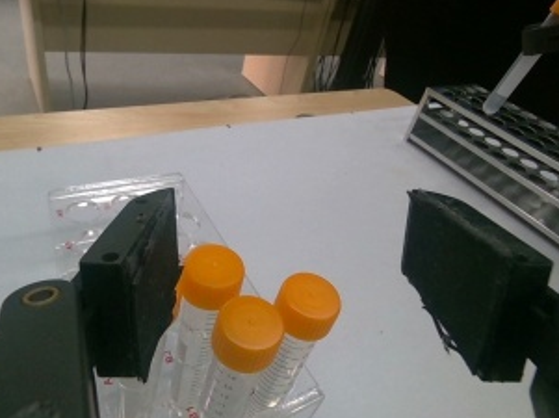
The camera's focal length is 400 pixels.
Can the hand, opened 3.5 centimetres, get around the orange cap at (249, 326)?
yes
